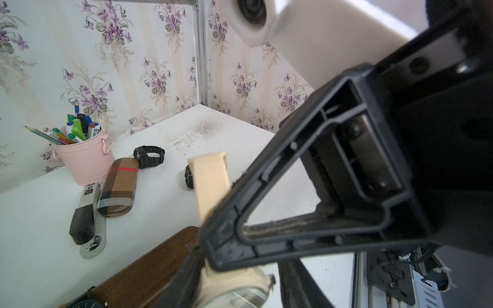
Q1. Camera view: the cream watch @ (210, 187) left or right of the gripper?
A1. Left

